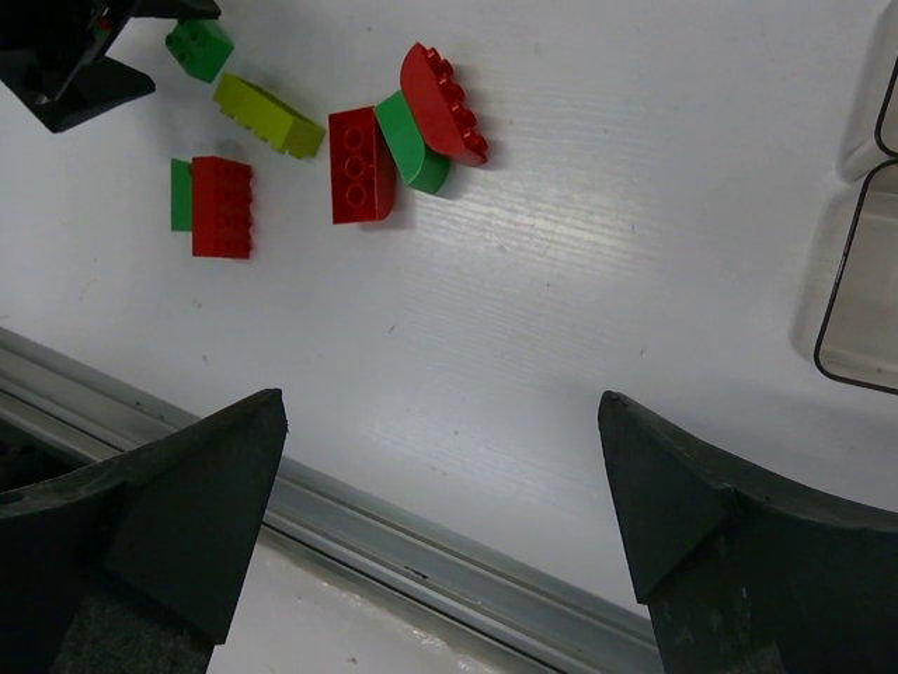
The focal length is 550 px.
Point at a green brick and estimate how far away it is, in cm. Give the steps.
Position in the image: (423, 167)
Edges: (380, 104), (439, 188)
Span in pixels = √((439 - 380)² + (188 - 104)²) = 103 px
Real span ≈ 5.3 cm
Distance = focal length · real span / span in pixels = 550 · 5.3 / 103 = 28.3 cm
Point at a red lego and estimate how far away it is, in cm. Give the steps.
Position in the image: (446, 125)
Edges: (413, 47), (465, 163)
Span in pixels = √((465 - 413)² + (163 - 47)²) = 127 px
Real span ≈ 6.4 cm
Distance = focal length · real span / span in pixels = 550 · 6.4 / 127 = 27.7 cm
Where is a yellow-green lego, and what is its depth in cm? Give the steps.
Position in the image: (242, 98)
Edges: (217, 86), (317, 151)
Span in pixels = √((317 - 217)² + (151 - 86)²) = 119 px
Real span ≈ 7.1 cm
Distance = focal length · real span / span in pixels = 550 · 7.1 / 119 = 32.8 cm
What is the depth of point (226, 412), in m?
0.125
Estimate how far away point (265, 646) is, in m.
0.394
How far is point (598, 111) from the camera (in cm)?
27.7
